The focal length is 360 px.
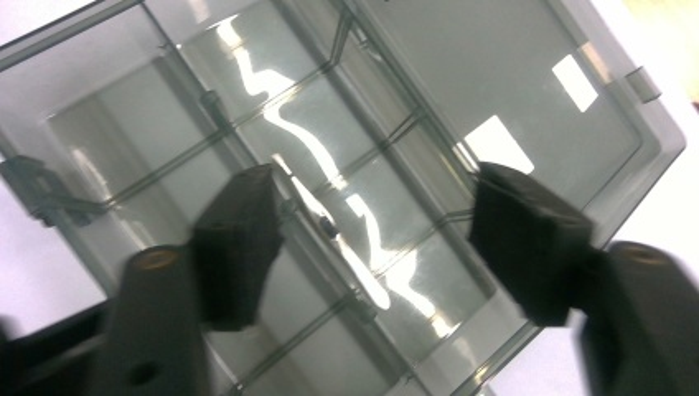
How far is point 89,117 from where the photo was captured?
0.518 feet

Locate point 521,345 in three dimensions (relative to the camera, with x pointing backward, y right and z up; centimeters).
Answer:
(-14.5, 7.0, -6.0)

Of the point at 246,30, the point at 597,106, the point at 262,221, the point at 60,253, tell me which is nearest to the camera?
the point at 262,221

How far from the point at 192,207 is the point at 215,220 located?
98 mm

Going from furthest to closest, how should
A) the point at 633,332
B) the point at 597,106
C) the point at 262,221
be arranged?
the point at 597,106 → the point at 262,221 → the point at 633,332

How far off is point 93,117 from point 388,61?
0.463 ft

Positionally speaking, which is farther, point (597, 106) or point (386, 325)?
point (597, 106)

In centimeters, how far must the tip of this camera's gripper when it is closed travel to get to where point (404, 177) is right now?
7.2

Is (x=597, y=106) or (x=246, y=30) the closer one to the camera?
(x=246, y=30)

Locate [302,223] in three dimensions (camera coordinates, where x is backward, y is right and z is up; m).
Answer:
(-0.169, -0.022, -0.012)

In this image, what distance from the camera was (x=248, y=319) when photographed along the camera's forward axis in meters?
0.076

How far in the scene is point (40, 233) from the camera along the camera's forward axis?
15.0 cm

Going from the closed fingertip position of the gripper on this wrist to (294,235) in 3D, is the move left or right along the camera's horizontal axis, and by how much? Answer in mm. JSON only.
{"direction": "left", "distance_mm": 34}

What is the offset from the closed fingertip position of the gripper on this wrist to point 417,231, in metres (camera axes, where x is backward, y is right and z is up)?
(-0.066, 0.025, -0.010)

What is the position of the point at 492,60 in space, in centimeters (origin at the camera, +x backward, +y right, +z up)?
(-19.7, 7.9, 7.6)

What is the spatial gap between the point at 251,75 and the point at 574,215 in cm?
15.0

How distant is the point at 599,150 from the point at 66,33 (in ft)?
0.905

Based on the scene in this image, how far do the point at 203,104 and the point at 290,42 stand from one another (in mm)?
53

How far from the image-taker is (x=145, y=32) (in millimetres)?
167

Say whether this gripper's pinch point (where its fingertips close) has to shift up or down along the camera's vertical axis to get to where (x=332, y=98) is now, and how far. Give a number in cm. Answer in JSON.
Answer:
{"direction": "up", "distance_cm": 5.6}

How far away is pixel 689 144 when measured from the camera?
0.213 meters

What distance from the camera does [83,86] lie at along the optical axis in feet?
0.523

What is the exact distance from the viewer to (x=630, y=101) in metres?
0.207

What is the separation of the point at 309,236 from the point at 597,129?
17.3cm

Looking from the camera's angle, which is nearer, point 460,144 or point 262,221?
point 262,221

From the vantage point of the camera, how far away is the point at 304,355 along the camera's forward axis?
0.162 m

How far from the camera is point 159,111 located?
0.535 ft
